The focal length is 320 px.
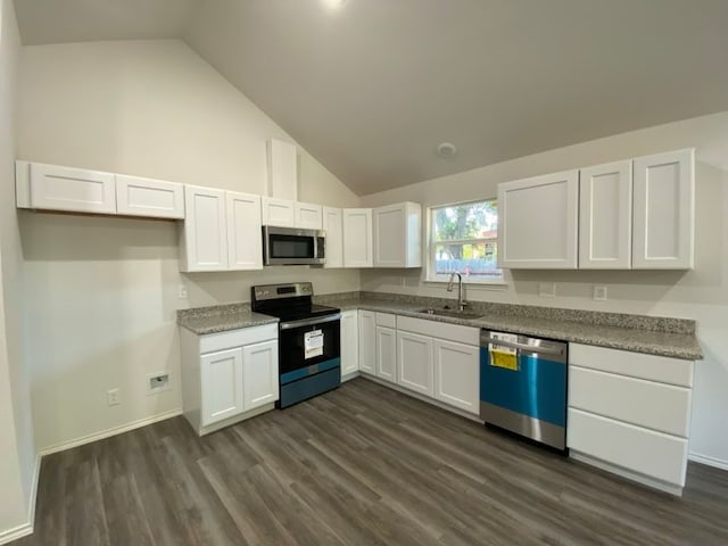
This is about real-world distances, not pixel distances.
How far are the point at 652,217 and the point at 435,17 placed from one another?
6.43 ft

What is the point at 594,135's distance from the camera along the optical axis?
2.53 meters

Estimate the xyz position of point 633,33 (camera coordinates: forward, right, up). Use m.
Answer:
(1.85, 1.57, 1.40)

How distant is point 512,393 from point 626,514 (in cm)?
87

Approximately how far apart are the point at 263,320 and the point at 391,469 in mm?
1610

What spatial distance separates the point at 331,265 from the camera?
12.5 feet

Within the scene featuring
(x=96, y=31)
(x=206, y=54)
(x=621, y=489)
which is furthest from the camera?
(x=206, y=54)

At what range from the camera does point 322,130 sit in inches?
138

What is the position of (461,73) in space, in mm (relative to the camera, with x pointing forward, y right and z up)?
(2432, 745, 1529)

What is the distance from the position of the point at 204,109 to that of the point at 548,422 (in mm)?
4020

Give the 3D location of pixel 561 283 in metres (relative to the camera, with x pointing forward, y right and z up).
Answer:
(2.75, 1.71, -0.09)

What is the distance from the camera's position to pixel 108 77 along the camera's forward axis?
2.54 m

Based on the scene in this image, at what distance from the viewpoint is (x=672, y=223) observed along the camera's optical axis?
202cm

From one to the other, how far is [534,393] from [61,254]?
3.68 m

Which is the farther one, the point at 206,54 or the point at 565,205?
the point at 206,54

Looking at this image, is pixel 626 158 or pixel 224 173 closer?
pixel 626 158

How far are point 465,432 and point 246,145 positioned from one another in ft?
11.5

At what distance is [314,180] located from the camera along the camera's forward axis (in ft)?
13.3

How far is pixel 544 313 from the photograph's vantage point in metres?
2.84

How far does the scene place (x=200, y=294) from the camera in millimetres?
3072

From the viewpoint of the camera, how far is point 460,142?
121 inches

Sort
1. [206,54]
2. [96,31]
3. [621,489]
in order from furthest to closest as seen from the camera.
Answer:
[206,54]
[96,31]
[621,489]

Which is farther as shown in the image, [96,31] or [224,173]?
[224,173]
